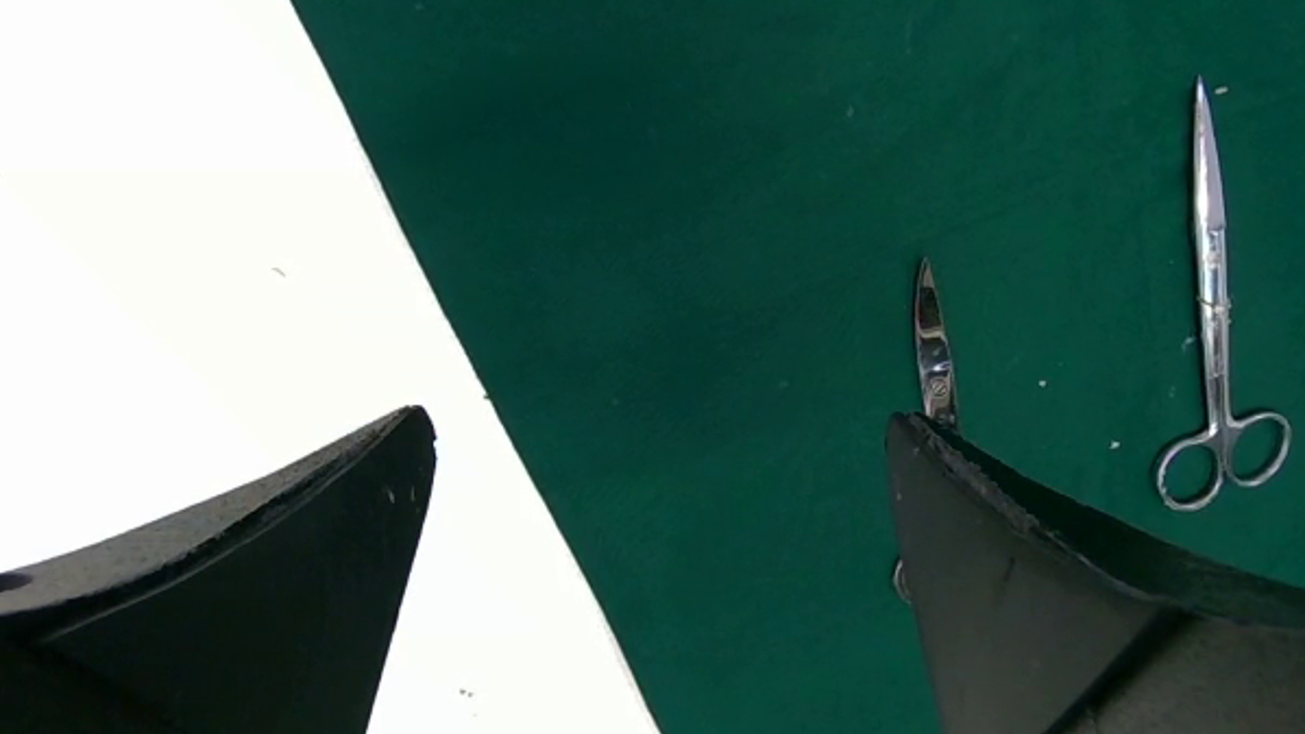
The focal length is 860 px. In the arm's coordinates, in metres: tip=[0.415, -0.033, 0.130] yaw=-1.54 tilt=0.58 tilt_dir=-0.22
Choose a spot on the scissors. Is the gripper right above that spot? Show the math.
Scissors: pixel (1221, 438)
Going straight down, the gripper lands at: (618, 266)
Offset right in the picture ≈ 0.220 m
Offset up in the picture ≈ -0.074 m
Picture right, in the arm's axes = (cos(yaw), sin(yaw)) = (cos(-1.54), sin(-1.54)) = (0.031, -1.000)
Picture up, in the arm's axes = (-sin(yaw), cos(yaw)) = (1.000, 0.031)
Move = offset right × picture right + offset up × picture up = 0.220 × (0.031, -1.000) + (-0.074) × (1.000, 0.031) = (-0.067, -0.222) m
New position = tip + move = (0.415, -0.033) + (-0.067, -0.222) = (0.348, -0.255) m
Length of the move = √((-0.067)² + (-0.222)²) = 0.232 m
Lined up (within 0.02 m)? 0.232 ≥ 0.02, so no
